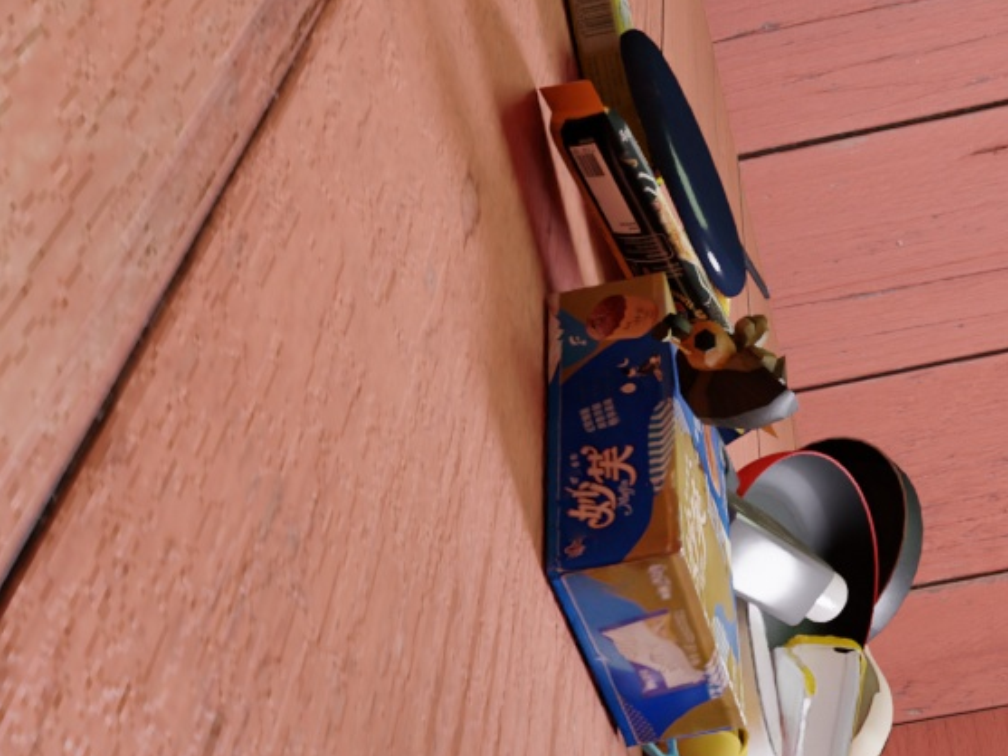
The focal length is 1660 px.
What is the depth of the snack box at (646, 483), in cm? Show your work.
Opposite edges: (607, 282), (661, 743)
Physical span ≈ 24.9 cm
Apparent span = sqrt((661 - 607)^2 + (743 - 282)^2) = 464 px
Depth = focal length * physical span / apparent span = 1660 * 24.9 / 464 = 89.1 cm
